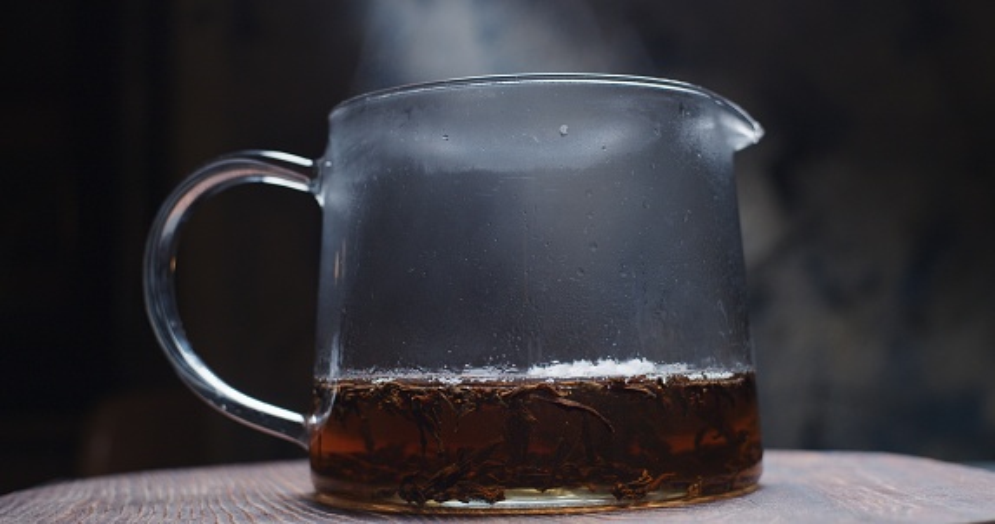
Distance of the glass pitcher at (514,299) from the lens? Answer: 37.8 centimeters
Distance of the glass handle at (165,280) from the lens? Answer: 43.5 centimeters
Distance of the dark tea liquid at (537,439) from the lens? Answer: 36.9 centimeters
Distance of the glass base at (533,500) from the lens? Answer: 37.1 centimeters
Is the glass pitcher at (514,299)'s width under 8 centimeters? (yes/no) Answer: no
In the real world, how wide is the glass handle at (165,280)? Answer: 4.9 centimeters
